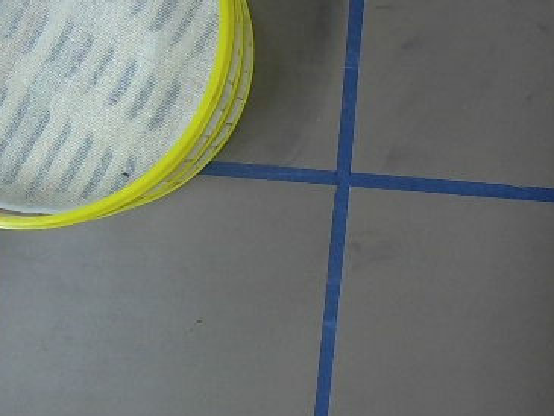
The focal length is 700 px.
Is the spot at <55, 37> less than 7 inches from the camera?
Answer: No
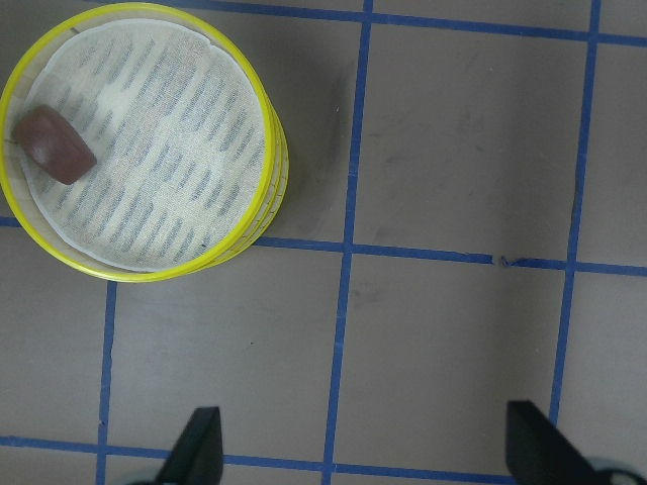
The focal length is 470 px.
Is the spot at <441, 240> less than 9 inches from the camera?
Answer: No
